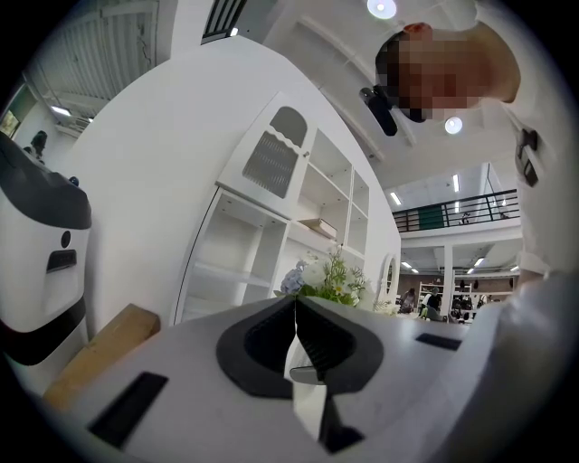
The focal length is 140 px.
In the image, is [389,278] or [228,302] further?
[389,278]

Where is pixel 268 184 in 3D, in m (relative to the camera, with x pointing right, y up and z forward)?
(-0.085, 0.172, 0.481)

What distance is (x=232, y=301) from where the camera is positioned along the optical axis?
605 mm

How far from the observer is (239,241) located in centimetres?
66.2

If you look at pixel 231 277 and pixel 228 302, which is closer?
pixel 231 277

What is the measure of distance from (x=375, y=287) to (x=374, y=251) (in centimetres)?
45.4

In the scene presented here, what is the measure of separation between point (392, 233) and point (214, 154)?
2.572 m

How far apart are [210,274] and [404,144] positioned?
252.37 inches

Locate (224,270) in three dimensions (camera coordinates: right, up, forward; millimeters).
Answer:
(-240, -141, 453)

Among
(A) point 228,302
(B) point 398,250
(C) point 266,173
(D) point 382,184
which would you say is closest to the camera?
(C) point 266,173

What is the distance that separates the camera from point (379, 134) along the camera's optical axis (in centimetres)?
375.2

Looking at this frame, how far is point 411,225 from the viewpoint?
3.646 m

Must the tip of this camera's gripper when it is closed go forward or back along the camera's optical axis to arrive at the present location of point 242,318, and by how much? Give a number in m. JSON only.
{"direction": "back", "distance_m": 0.039}

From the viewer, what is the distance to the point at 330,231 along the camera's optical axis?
0.632 meters

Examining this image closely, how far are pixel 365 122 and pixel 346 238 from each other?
5.181 meters

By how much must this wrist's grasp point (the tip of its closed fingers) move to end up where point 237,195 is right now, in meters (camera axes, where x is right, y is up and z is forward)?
(-0.185, 0.172, 0.313)

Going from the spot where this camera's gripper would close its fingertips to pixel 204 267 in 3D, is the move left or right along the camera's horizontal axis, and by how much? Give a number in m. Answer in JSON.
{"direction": "left", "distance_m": 0.275}

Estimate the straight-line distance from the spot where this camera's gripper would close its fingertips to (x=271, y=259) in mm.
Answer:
420

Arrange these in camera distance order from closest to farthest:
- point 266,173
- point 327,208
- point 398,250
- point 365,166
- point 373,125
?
point 266,173
point 327,208
point 365,166
point 398,250
point 373,125

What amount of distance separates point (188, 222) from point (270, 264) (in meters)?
0.424

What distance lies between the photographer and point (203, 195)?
58.4 centimetres

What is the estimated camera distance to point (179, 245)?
1.673 ft

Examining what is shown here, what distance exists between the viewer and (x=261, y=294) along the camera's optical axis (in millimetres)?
481

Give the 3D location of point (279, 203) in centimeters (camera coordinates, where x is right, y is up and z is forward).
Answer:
(-4.7, 10.4, 50.1)

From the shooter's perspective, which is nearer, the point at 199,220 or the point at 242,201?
the point at 199,220

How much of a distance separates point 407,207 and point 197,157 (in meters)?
5.867

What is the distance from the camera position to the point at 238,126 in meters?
0.709
